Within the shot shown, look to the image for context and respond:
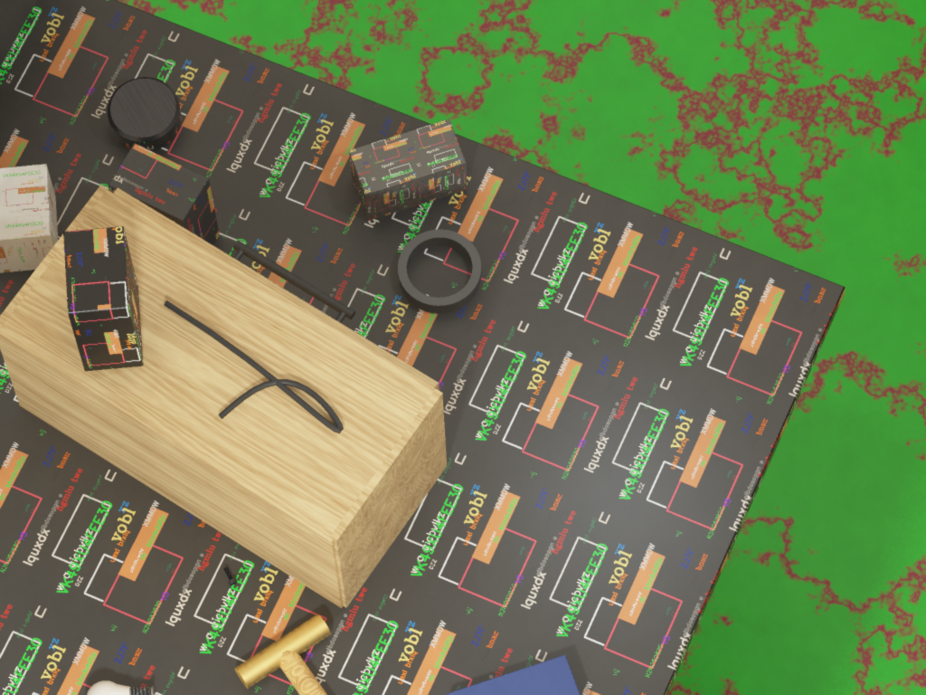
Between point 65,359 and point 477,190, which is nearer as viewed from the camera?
point 65,359

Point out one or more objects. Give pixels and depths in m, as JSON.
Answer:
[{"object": "hammer", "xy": [288, 658], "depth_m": 4.098}]

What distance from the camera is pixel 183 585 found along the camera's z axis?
13.647ft

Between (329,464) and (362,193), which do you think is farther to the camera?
(362,193)

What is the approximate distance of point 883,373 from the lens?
5.009 meters

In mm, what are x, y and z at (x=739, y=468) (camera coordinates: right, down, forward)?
(312, 137, 4202)

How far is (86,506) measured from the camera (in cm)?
419.9

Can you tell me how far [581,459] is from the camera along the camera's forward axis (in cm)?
421.0

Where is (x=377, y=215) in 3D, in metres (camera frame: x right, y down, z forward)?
(-0.099, -0.153, 4.325)

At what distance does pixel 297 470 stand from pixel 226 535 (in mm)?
236

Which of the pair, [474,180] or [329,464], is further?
[474,180]

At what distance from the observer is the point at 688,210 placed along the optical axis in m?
5.108

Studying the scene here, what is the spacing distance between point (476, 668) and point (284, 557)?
245 mm

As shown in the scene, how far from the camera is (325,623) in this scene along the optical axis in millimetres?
4112

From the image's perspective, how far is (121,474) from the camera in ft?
13.822

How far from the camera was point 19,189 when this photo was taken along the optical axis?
13.957ft

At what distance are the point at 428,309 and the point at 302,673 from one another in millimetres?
464

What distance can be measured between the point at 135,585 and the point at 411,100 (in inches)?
48.22
